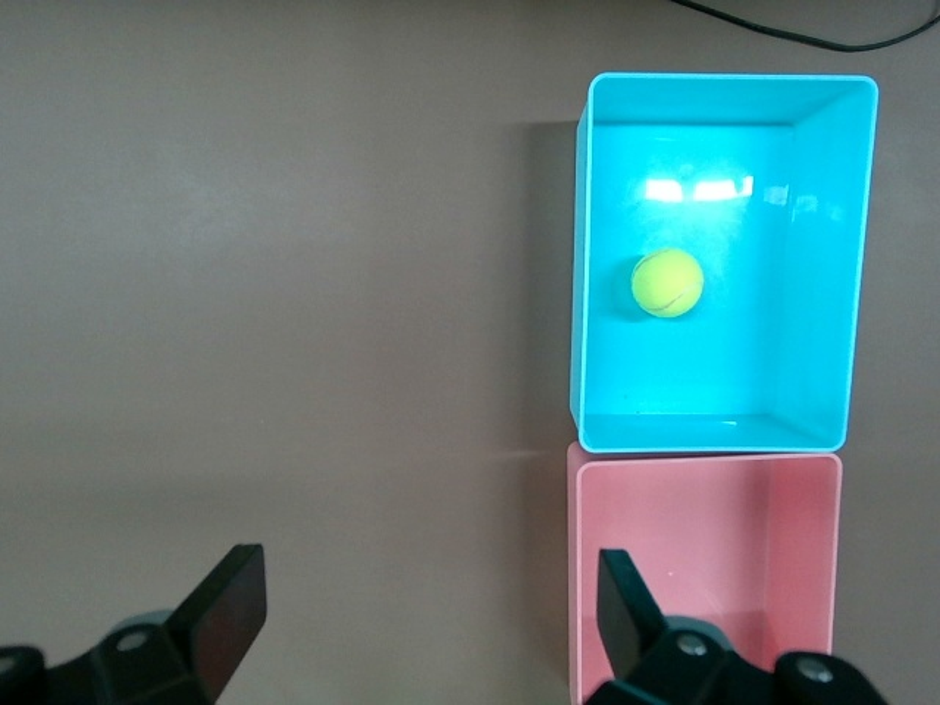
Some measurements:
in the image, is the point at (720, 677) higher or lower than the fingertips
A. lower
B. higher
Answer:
A
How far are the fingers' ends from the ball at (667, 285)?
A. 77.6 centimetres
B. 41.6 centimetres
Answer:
B
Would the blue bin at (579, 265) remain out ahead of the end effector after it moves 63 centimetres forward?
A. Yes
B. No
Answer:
B
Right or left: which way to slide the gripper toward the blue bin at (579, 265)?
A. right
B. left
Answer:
A
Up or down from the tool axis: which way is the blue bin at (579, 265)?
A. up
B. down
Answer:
A
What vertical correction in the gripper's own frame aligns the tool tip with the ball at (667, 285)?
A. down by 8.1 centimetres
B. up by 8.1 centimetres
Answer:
B
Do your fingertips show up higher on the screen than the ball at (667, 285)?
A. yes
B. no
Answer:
B
